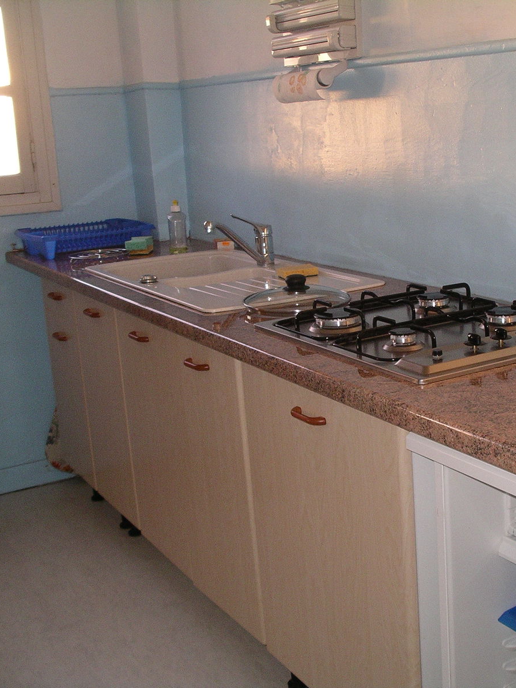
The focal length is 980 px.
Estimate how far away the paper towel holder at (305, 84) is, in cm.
269.3
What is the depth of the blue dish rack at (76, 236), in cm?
355.4
